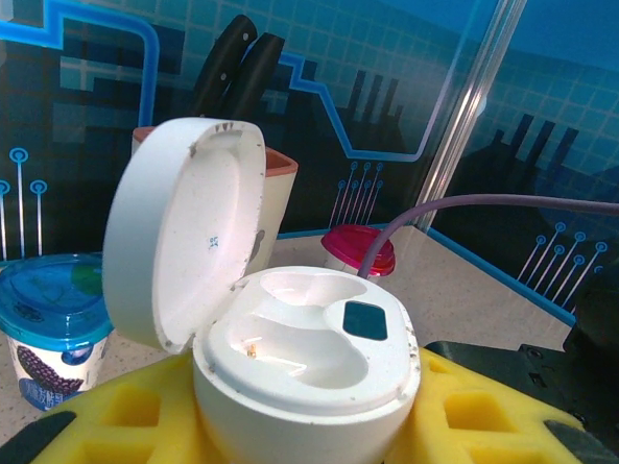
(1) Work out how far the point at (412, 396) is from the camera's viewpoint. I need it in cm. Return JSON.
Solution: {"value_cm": 6.2}
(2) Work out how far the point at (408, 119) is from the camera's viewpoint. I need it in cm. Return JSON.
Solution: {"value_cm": 81.6}
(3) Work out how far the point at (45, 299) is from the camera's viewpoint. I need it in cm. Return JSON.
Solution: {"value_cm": 29.5}
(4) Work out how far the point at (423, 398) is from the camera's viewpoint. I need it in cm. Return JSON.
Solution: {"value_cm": 6.5}
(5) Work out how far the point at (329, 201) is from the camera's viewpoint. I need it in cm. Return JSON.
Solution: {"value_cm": 79.9}
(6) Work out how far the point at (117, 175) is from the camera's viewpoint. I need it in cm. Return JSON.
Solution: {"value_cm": 53.0}
